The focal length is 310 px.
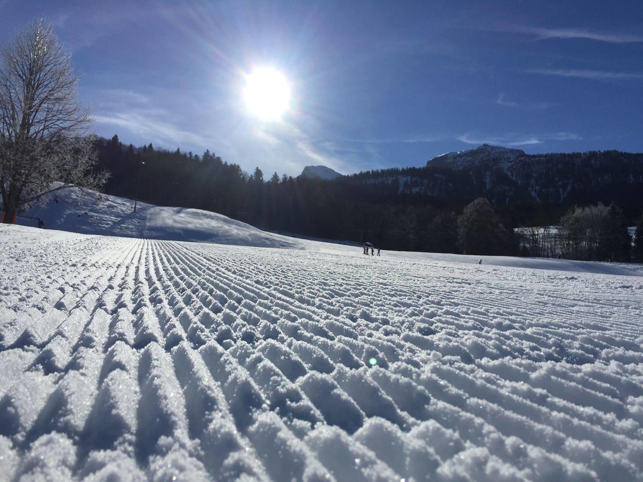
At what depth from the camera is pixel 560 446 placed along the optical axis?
1.39 meters

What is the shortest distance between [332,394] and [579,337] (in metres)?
2.60

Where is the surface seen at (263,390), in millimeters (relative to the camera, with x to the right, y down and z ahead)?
(-323, 835, 1717)

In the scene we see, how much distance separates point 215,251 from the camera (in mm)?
11594

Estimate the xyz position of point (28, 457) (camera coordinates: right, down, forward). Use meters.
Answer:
(-1.10, 0.81, 1.15)

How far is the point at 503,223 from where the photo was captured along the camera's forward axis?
5553cm

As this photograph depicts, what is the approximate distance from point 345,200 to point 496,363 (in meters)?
78.0

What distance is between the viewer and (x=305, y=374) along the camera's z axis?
195cm

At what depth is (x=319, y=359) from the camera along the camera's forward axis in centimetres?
213

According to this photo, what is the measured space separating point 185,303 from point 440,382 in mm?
2740

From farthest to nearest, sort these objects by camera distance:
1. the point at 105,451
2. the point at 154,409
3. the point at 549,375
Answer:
the point at 549,375 → the point at 154,409 → the point at 105,451

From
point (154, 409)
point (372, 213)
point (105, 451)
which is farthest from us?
point (372, 213)

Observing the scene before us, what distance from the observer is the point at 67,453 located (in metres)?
1.19

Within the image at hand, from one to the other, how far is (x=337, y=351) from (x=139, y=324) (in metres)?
1.73

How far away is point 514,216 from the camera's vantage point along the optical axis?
69688 millimetres

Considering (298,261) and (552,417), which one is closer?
(552,417)

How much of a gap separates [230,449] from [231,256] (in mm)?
8810

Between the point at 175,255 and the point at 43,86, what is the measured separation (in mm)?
15567

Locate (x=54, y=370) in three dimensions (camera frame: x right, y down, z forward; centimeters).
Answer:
(-153, 74, 176)

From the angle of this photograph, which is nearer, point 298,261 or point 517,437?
point 517,437

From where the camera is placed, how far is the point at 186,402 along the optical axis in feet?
5.17

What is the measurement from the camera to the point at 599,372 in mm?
2104

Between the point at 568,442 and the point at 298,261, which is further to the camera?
the point at 298,261
